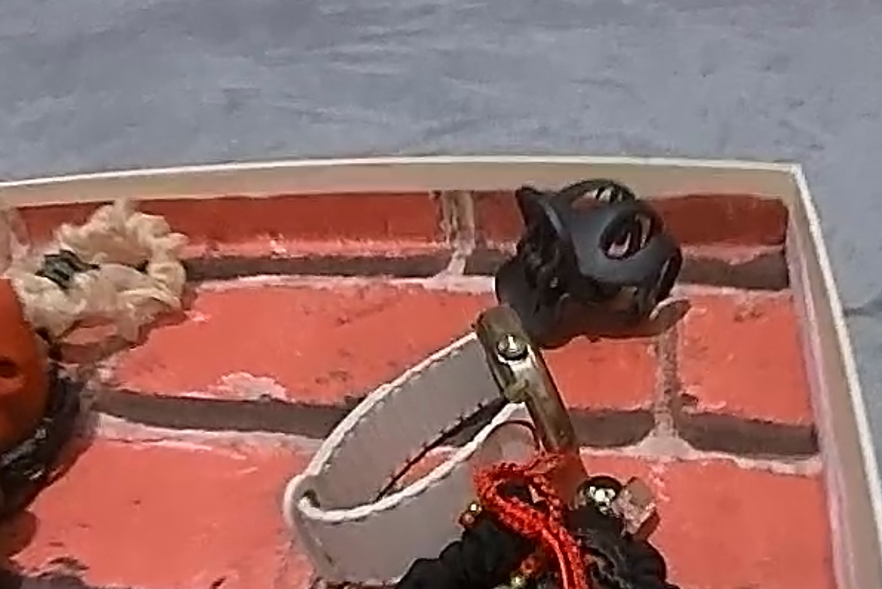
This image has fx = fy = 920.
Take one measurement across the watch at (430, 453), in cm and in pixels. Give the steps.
Real span ~ 6.9 cm
Endpoints: (300, 546), (548, 370)
Apparent span = sqrt((548 - 300)**2 + (546 - 370)**2) = 304 px
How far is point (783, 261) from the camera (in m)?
0.311
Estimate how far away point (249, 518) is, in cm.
22.7
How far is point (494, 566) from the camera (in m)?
0.185
